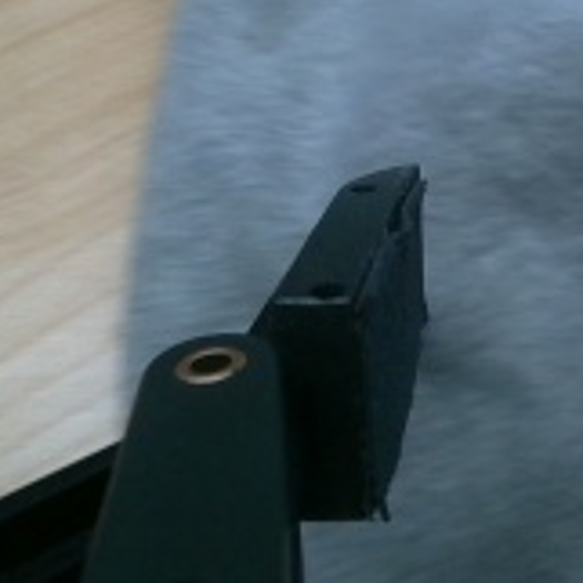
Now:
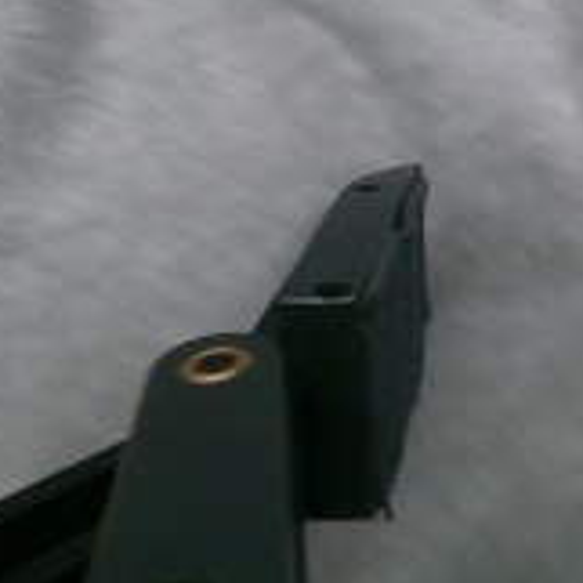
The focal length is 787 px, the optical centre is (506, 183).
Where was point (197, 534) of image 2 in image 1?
on the gripper
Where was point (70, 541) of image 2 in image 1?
on the gripper
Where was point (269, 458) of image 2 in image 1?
on the gripper
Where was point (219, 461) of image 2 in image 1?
on the gripper
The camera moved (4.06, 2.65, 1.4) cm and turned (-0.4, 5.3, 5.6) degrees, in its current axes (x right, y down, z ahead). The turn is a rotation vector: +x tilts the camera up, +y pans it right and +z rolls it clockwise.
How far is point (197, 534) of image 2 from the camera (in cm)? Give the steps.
Same point in image 1: it moves with the camera, so can't triangulate
Depth ≈ 5.0 cm
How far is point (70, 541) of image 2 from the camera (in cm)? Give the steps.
Same point in image 1: it moves with the camera, so can't triangulate
Depth ≈ 6.2 cm
